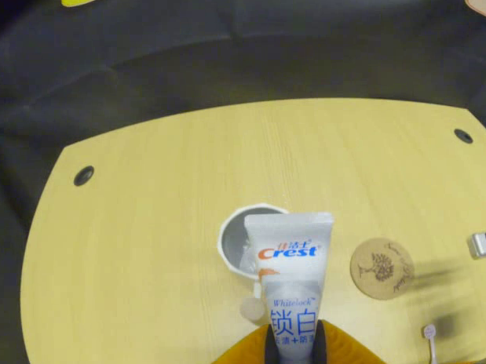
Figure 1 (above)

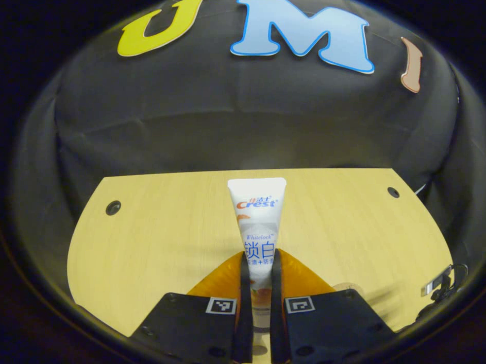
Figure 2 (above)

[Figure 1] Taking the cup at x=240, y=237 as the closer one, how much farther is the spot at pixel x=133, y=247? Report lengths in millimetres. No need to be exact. It's 98 millimetres farther away.
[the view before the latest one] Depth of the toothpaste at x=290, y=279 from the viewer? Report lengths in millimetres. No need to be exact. 93 millimetres.
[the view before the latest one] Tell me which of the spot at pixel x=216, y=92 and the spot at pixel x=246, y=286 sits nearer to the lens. The spot at pixel x=246, y=286.
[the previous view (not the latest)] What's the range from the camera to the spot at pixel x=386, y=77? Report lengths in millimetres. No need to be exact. The camera is 496 millimetres from the spot at pixel x=386, y=77.
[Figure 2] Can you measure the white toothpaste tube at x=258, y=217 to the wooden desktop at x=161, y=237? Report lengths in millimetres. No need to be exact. I get 311 millimetres.
